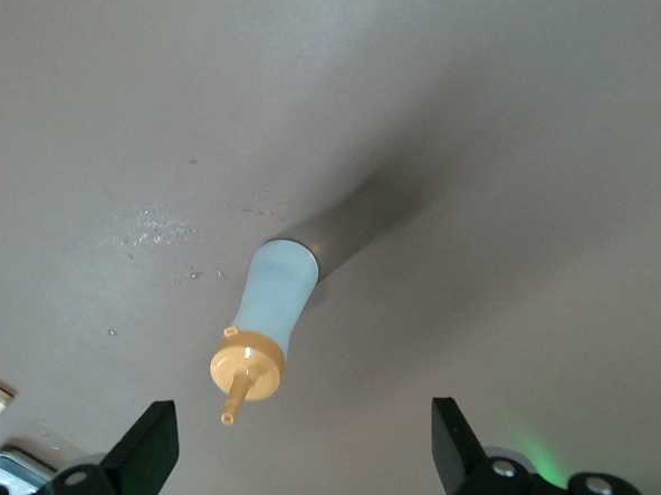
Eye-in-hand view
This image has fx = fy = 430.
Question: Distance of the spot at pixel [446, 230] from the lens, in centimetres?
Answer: The spot at pixel [446, 230] sits about 42.0 centimetres away.

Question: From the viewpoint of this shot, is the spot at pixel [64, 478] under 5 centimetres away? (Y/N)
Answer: N.

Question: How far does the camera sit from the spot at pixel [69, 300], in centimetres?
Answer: Close to 50.8 centimetres.

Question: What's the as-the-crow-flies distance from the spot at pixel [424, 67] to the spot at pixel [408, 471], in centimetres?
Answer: approx 51.3 centimetres

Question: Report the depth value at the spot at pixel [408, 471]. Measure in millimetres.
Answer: Depth: 588 millimetres.

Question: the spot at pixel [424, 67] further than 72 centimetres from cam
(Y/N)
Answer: N.

